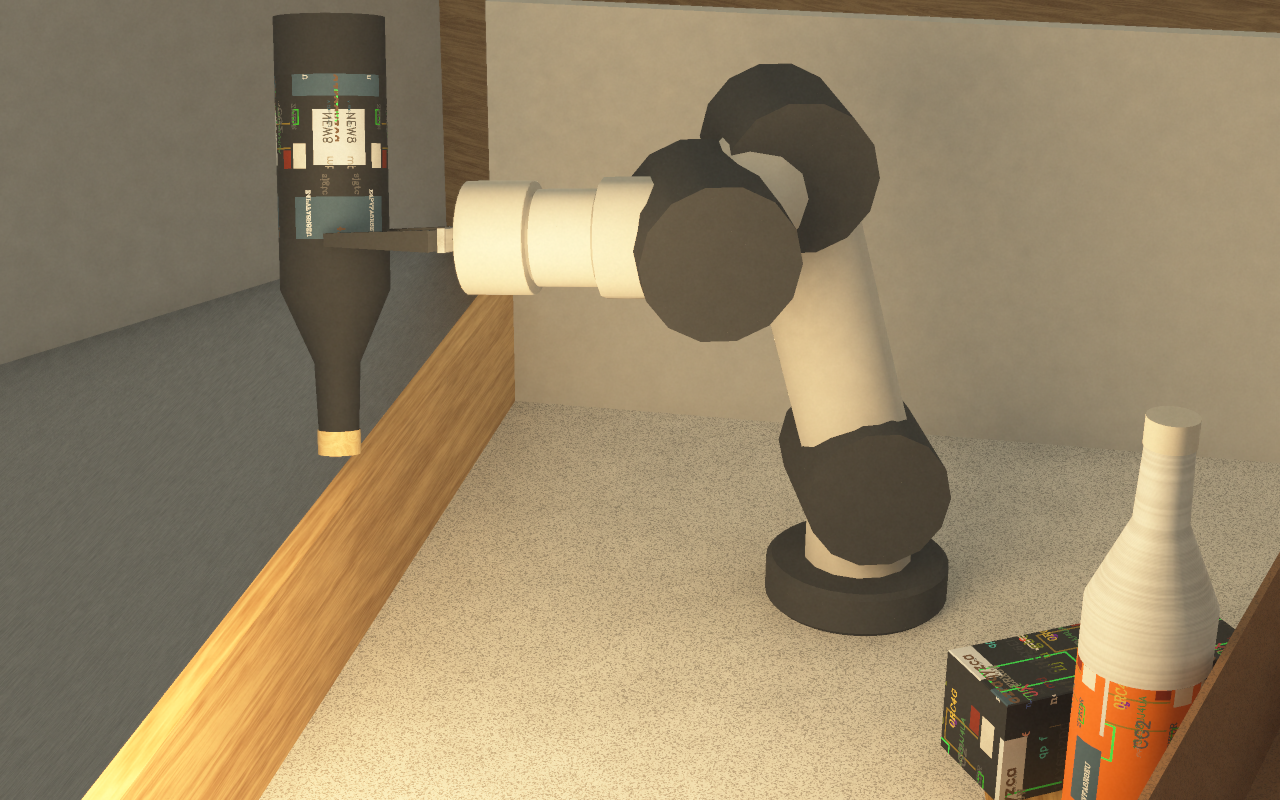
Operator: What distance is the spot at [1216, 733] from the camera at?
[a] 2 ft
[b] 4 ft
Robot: b
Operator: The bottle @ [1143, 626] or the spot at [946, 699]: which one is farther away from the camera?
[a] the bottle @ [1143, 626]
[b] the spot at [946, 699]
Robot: b
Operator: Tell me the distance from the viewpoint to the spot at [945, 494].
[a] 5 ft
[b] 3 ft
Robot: a
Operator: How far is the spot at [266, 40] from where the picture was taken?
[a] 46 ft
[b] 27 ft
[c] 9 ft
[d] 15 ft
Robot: d
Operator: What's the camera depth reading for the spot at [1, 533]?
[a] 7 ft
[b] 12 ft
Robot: b
